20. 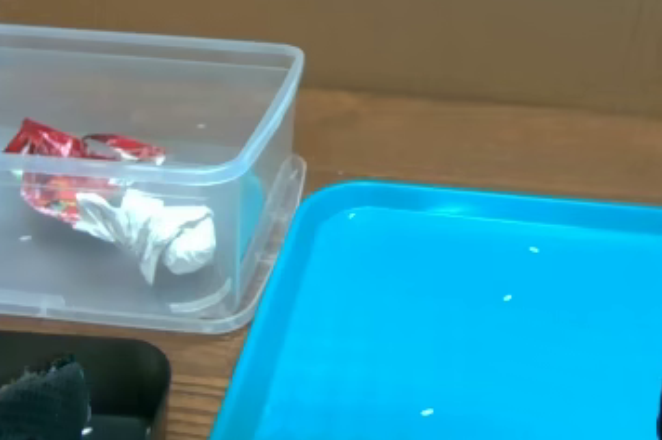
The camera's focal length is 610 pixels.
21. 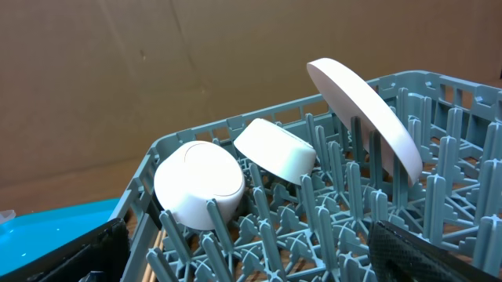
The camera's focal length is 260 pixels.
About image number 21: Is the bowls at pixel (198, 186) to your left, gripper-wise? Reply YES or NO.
YES

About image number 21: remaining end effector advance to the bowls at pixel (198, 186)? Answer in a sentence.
Projected onto the approach axis, the distance from the fingertips to the bowls at pixel (198, 186) comes to 17.0 cm.

